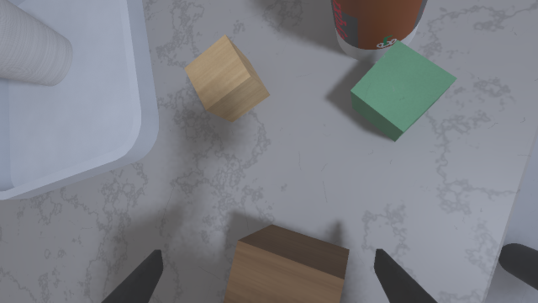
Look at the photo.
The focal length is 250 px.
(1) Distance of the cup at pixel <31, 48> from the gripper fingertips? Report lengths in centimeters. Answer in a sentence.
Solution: The gap from the gripper tips to the cup at pixel <31, 48> is around 25.3 cm.
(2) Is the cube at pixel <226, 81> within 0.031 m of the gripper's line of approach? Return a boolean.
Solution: false
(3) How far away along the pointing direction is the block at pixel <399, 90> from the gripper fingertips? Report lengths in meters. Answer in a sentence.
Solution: Along the tool axis, the block at pixel <399, 90> sits beyond the tool tip by 0.026 m.
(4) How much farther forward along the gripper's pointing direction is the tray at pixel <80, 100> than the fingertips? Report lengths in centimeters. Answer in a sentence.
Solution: Projected onto the approach axis, the distance from the fingertips to the tray at pixel <80, 100> comes to 14.3 cm.
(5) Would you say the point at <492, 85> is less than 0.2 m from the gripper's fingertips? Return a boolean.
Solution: true
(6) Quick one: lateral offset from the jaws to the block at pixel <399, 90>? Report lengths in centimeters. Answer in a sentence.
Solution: Measured sideways from the fingers, the position of the block at pixel <399, 90> is 5.9 cm right.
